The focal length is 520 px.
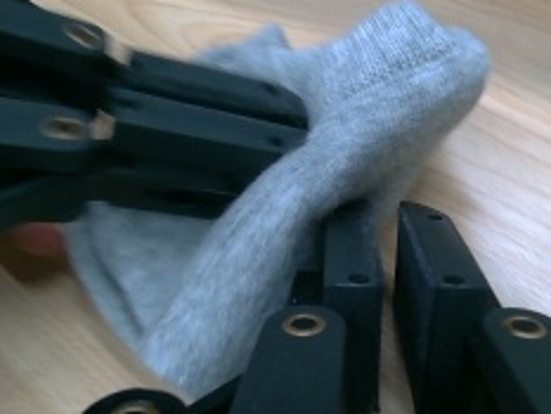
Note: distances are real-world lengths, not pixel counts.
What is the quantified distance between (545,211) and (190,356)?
0.08m

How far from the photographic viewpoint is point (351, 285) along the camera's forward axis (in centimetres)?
7.1

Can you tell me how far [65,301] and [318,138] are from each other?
85 mm

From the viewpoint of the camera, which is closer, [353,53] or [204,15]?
[353,53]

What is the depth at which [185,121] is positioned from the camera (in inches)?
3.53

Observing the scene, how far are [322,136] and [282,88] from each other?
19 mm

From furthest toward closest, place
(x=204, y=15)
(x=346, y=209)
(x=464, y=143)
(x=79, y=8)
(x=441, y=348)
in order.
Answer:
(x=79, y=8), (x=204, y=15), (x=464, y=143), (x=346, y=209), (x=441, y=348)

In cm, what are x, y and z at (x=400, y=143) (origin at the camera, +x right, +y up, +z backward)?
(2.2, 1.1, -8.9)

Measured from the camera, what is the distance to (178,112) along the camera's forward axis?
9.1 centimetres

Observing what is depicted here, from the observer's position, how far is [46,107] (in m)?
0.08

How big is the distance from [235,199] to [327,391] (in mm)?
41

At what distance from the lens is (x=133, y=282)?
0.347 feet

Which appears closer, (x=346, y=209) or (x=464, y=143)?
(x=346, y=209)

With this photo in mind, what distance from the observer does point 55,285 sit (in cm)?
13.9

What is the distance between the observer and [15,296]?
0.14 m

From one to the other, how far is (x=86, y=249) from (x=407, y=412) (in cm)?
7.5

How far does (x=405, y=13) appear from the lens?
0.285 feet

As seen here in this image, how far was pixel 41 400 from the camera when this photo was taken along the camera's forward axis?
0.12 meters

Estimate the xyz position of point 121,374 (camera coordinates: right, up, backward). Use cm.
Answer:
(-3.4, -3.8, -11.8)

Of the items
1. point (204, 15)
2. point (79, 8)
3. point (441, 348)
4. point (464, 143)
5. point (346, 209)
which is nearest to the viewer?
point (441, 348)

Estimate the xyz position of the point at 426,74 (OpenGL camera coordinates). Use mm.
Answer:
(26, 22, -85)

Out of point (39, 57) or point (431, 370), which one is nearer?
point (431, 370)
